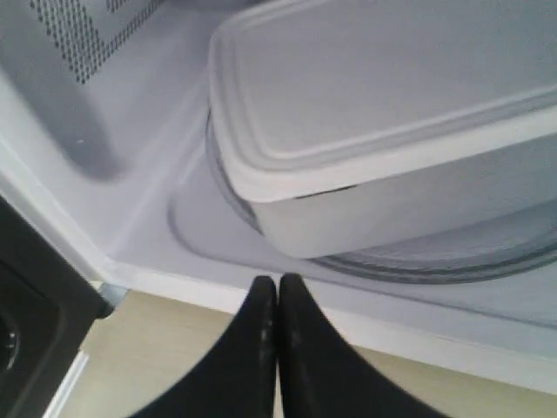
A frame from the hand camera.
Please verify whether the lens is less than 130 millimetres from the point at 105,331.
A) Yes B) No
B)
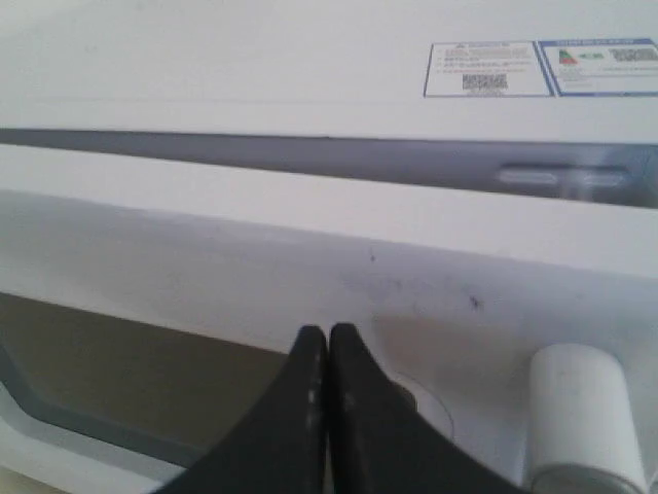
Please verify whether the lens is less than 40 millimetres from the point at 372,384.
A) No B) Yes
A)
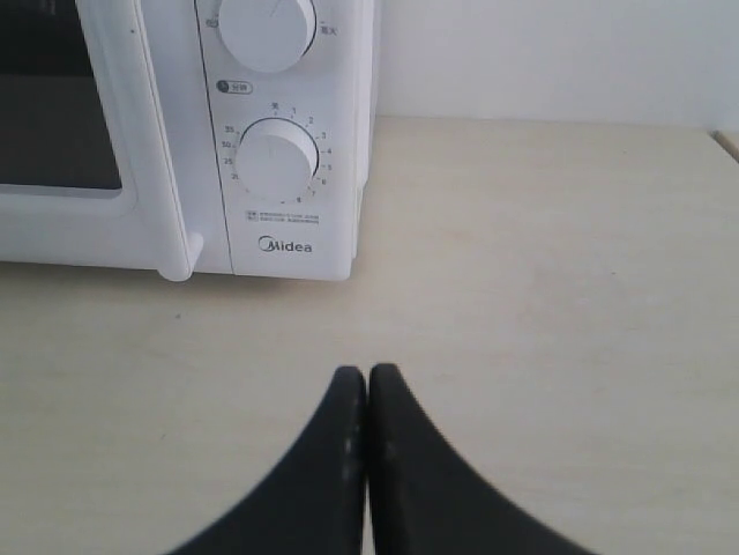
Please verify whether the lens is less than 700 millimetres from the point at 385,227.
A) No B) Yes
B)
